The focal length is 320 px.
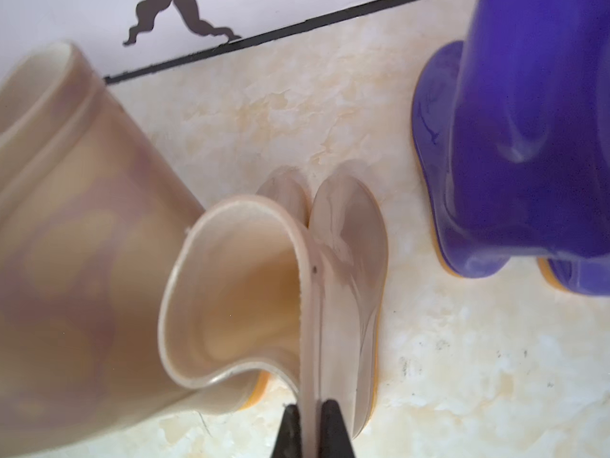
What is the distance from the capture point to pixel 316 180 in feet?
1.314

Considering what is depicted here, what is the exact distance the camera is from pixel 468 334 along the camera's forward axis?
309mm

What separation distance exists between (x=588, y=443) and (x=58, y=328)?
39.1cm

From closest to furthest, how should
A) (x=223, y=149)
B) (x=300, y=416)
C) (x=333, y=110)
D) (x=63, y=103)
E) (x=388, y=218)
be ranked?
(x=300, y=416)
(x=63, y=103)
(x=388, y=218)
(x=333, y=110)
(x=223, y=149)

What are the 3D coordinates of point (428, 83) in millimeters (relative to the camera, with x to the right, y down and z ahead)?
(136, -147, 352)

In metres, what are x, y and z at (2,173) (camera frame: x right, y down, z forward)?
(-0.118, -0.020, 0.129)

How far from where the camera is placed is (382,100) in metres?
0.407

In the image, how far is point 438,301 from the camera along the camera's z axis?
12.79 inches

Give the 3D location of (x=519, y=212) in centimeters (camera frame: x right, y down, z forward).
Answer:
(12.9, -0.9, 18.9)

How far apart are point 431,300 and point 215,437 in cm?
27.3

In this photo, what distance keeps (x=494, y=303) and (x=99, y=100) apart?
1.137 ft

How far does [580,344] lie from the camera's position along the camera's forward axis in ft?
0.923

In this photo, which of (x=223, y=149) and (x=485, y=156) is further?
(x=223, y=149)

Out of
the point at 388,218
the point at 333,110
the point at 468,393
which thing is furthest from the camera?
the point at 333,110

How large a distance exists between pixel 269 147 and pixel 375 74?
0.163 meters

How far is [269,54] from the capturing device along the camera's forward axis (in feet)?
1.579

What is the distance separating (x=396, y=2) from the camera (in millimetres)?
462

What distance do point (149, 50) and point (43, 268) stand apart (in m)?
0.525

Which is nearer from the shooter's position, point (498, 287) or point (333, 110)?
point (498, 287)

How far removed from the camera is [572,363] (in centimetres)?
27.9

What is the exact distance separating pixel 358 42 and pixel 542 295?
1.184ft

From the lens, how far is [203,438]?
1.161 feet

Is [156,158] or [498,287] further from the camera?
[498,287]
